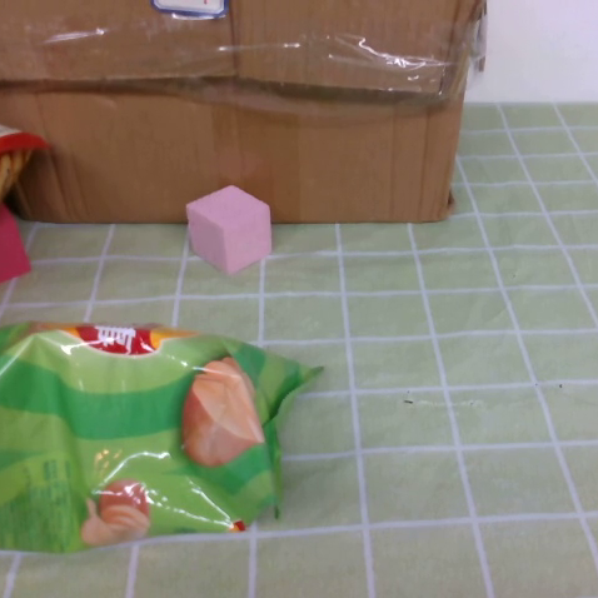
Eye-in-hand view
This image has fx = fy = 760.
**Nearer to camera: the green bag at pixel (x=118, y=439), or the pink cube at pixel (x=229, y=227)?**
It's the green bag.

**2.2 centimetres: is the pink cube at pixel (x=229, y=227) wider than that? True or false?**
True

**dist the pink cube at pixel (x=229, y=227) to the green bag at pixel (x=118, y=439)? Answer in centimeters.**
It comes to 18.2 centimetres.

